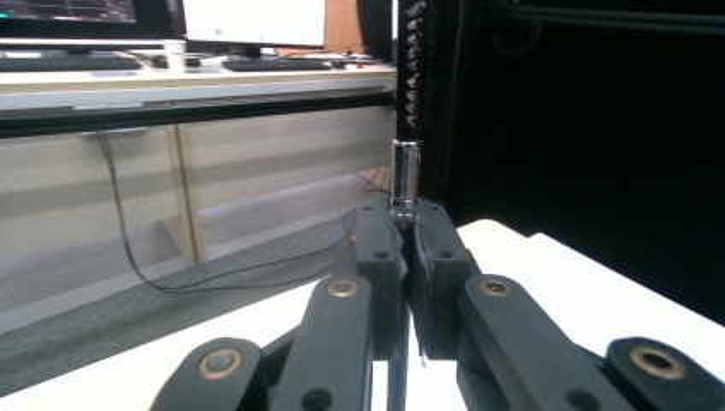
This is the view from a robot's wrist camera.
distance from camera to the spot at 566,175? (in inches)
Maybe 46.4 inches.
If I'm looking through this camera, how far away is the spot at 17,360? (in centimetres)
Looks like 107.2 centimetres.
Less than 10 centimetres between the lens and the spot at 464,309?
yes
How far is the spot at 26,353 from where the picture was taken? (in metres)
Maybe 1.092 metres.
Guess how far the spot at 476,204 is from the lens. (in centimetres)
About 150.7 centimetres from the camera.
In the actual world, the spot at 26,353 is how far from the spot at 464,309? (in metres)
I'd say 1.500 metres.
